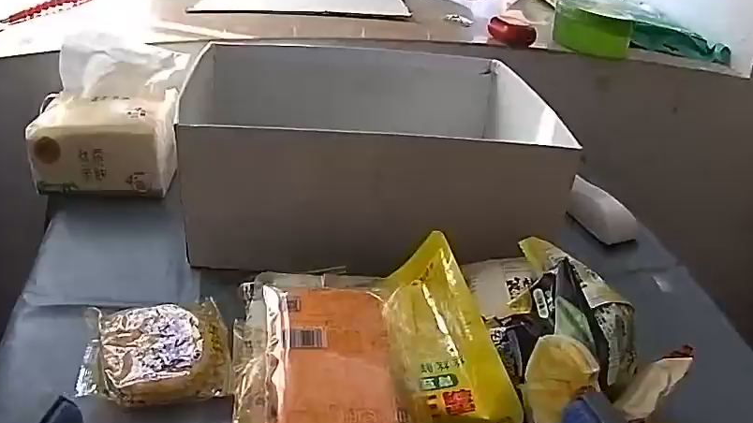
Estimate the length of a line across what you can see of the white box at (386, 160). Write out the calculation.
True size ≈ 27.8 cm
Opposite edges: (179, 155), (577, 165)
Size in the image = √((577 - 179)² + (165 - 155)²) = 398 px
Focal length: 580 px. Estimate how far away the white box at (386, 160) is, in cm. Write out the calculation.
Distance = focal length · true size / size in the image = 580 · 27.8 / 398 = 40.5 cm
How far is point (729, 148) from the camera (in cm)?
69.9
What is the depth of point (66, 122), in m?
0.482
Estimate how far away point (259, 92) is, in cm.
55.8
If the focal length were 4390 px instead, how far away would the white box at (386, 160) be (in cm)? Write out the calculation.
Distance = focal length · true size / size in the image = 4390 · 27.8 / 398 = 306.6 cm
